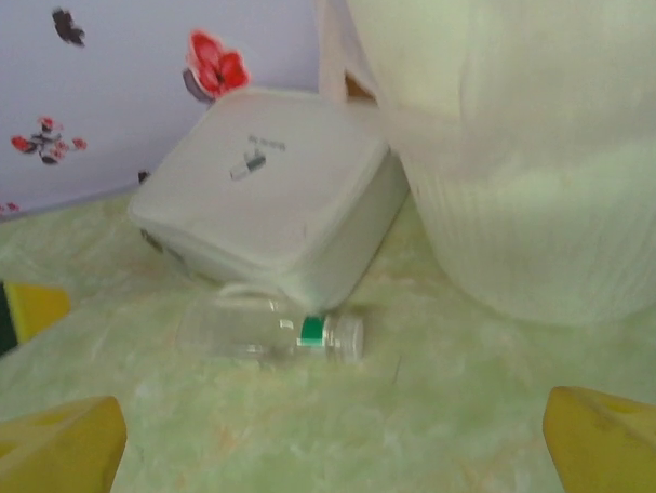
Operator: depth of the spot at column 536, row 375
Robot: That's 0.322m.
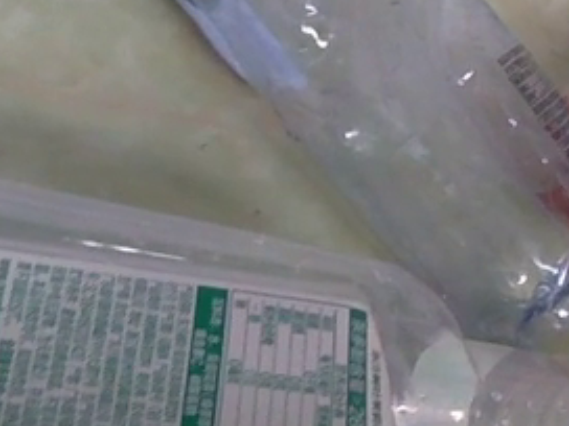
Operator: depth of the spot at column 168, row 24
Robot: That's 0.215m.
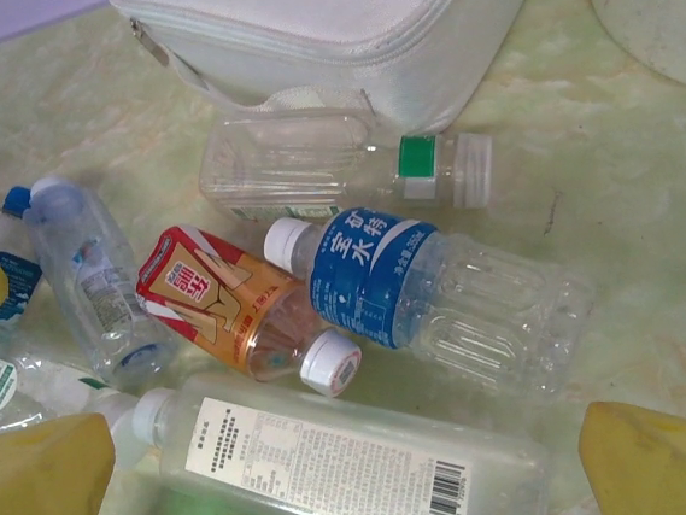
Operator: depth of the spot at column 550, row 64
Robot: That's 0.289m.
